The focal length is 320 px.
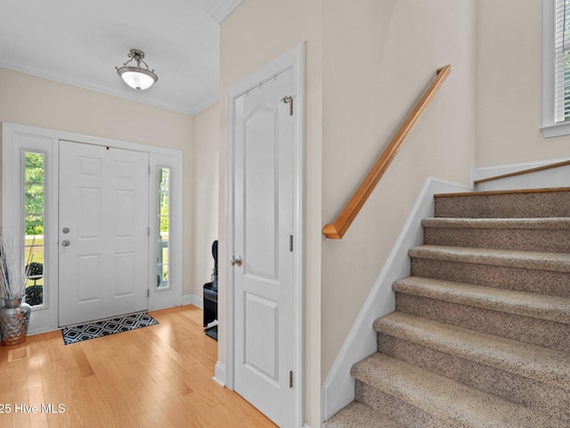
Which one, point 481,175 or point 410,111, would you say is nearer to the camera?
point 410,111

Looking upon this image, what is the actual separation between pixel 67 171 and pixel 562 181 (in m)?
4.59

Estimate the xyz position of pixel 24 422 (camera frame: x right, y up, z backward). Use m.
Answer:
(-1.50, -1.20, -1.88)

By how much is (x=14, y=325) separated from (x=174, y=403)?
1.96 meters

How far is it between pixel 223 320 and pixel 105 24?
8.13ft

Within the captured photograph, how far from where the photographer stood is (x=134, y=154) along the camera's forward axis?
3876 mm

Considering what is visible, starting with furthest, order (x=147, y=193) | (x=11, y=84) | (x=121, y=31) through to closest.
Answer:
1. (x=147, y=193)
2. (x=11, y=84)
3. (x=121, y=31)

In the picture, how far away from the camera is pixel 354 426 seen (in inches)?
59.9

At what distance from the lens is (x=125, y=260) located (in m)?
3.82

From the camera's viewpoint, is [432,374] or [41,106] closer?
[432,374]

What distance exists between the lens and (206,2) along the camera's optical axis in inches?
90.6

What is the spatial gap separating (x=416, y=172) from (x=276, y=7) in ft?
4.58

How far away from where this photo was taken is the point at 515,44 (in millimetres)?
2890

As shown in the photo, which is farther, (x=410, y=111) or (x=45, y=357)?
(x=45, y=357)

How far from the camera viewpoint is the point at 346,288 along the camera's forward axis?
1707 millimetres

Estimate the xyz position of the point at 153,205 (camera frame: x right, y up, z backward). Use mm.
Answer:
(-1640, 99, -4039)

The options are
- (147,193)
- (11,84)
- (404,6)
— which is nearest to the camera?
(404,6)

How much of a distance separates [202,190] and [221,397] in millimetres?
2672

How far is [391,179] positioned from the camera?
79.0 inches

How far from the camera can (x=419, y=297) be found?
1899 millimetres

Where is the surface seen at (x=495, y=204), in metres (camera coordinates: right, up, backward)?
(1.51, 0.06, -2.23)

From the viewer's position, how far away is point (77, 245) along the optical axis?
350cm

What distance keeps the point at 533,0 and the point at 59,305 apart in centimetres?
544
